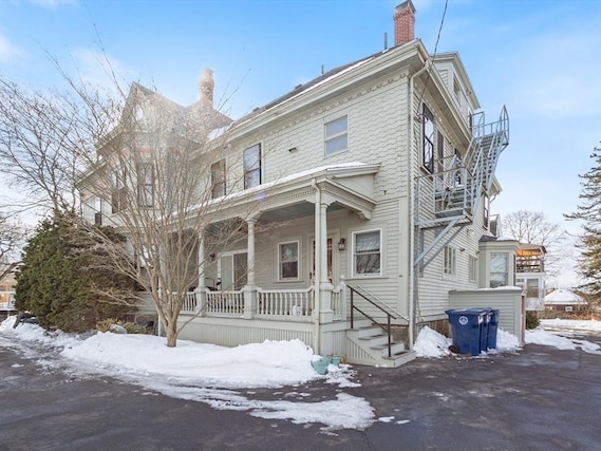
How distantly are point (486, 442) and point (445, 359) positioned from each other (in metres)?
4.95

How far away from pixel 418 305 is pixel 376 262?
1.49m

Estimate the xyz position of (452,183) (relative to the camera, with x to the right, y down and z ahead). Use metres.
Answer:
(4.58, -1.27, 11.38)

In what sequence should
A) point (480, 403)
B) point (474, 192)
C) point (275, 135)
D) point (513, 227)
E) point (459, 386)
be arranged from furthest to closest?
point (513, 227) → point (275, 135) → point (474, 192) → point (459, 386) → point (480, 403)

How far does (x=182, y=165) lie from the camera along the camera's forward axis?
27.0 feet

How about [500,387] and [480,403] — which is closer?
[480,403]

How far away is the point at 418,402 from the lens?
208 inches

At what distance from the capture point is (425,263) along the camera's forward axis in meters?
9.72

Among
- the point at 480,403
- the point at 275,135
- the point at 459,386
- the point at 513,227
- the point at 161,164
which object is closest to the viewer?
the point at 480,403

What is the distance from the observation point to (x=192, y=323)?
1067 centimetres

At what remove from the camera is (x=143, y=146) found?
26.9ft

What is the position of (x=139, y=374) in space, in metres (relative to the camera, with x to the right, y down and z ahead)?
(-2.98, 2.76, 6.96)

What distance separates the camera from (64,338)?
1145 cm

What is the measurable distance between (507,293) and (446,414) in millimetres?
7828

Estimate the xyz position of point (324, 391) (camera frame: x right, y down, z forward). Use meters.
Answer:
(0.38, 2.56, 5.82)

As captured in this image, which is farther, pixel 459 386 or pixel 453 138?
pixel 453 138

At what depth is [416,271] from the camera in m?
9.25

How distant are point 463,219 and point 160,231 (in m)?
7.13

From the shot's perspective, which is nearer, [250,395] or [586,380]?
[250,395]

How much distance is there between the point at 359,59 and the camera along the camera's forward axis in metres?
13.7

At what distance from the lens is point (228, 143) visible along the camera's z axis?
9.81 meters

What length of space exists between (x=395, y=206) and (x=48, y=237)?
11914mm

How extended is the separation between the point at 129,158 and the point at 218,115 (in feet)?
7.69
